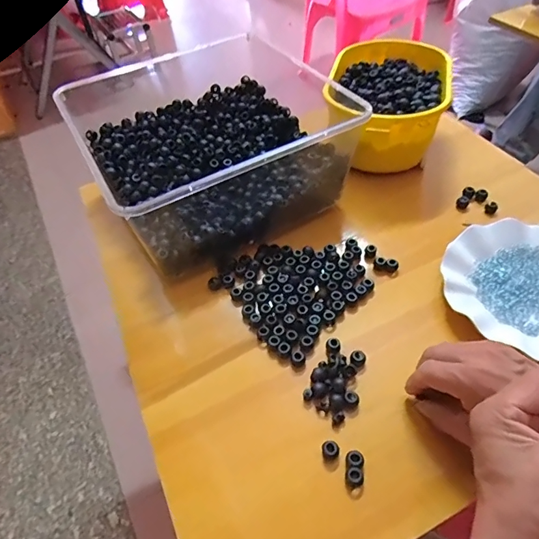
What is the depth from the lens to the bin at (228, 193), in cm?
54.9
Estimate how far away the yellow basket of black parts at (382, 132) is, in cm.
61.7
